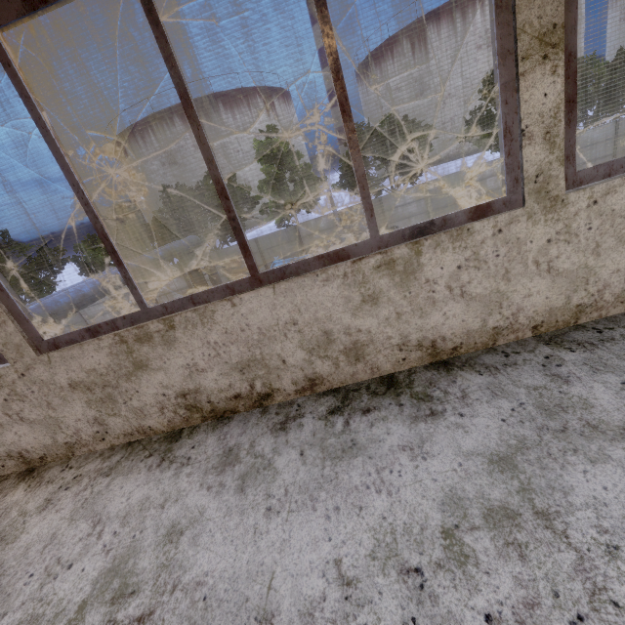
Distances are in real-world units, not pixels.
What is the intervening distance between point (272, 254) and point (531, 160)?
2081cm

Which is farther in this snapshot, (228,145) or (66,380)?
(228,145)

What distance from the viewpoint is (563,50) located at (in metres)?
1.40

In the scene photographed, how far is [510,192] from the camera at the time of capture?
64.9 inches

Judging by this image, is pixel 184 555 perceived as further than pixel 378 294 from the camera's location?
No

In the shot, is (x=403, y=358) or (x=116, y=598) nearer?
(x=116, y=598)

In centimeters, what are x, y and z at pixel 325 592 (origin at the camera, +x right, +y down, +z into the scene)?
(5, 96, 107)

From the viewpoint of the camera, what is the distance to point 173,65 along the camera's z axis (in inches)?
56.3

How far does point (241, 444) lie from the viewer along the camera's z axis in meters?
1.87

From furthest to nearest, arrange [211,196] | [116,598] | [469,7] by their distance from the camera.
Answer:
[469,7], [211,196], [116,598]

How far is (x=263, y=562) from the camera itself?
1227 millimetres

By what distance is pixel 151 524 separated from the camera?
1545mm

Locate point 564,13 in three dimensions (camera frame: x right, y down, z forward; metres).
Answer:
(1.10, -1.31, 1.37)

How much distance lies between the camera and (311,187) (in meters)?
24.5

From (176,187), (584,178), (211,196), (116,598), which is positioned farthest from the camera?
(211,196)

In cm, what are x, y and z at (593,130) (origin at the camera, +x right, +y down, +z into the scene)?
(1701, -1104, 1894)

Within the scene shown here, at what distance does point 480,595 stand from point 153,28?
97.2 inches

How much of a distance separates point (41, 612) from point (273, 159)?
27257 millimetres

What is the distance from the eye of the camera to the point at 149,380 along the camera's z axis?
6.73 ft

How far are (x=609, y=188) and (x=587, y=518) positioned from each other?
158cm

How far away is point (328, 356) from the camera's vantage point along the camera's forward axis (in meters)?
1.99

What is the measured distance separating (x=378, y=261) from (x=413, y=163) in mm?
25017

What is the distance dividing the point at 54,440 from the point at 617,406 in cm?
334
